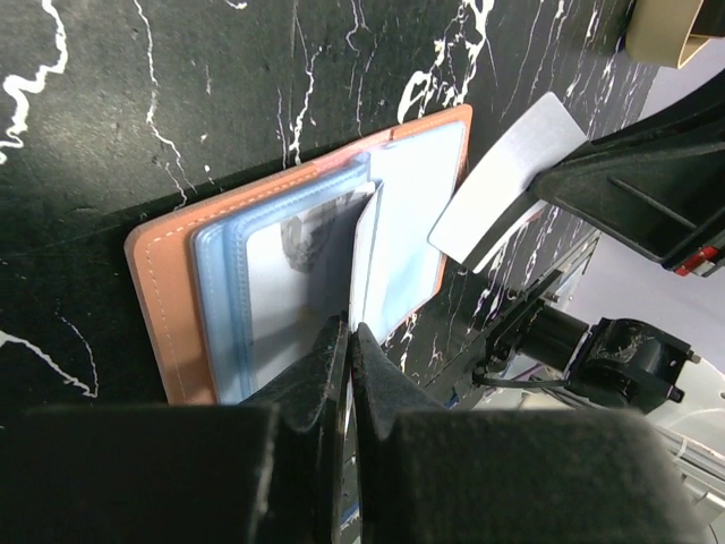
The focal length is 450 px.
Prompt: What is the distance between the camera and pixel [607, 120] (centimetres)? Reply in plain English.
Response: About 43 cm from the camera.

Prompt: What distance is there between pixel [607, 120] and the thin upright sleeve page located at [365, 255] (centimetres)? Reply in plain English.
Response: Close to 39 cm.

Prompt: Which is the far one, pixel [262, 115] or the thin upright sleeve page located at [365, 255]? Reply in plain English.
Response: The thin upright sleeve page located at [365, 255] is further away.

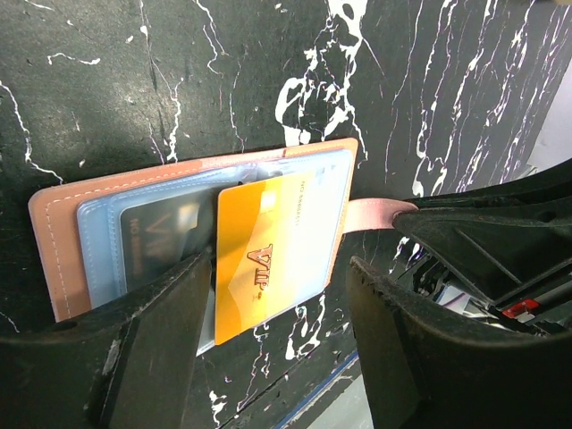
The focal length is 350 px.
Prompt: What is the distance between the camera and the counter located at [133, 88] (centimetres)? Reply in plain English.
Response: About 11 cm from the camera.

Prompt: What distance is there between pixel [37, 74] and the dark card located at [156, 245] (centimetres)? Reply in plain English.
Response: Close to 6 cm.

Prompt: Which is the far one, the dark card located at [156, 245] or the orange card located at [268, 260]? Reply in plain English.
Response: The orange card is further away.

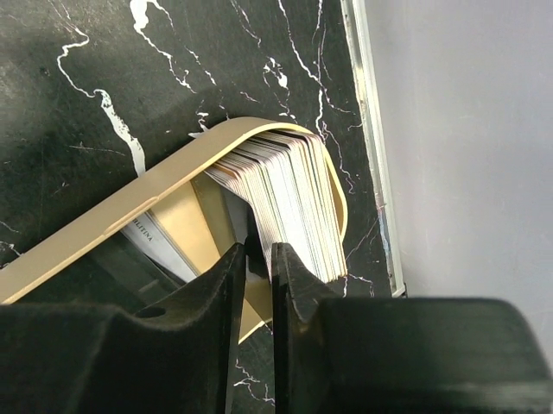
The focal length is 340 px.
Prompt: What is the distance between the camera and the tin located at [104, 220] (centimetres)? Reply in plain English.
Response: About 13 cm from the camera.

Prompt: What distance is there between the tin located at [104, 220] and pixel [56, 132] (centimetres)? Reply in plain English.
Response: Close to 5 cm.

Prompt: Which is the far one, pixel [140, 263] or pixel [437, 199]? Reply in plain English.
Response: Pixel [437, 199] is further away.

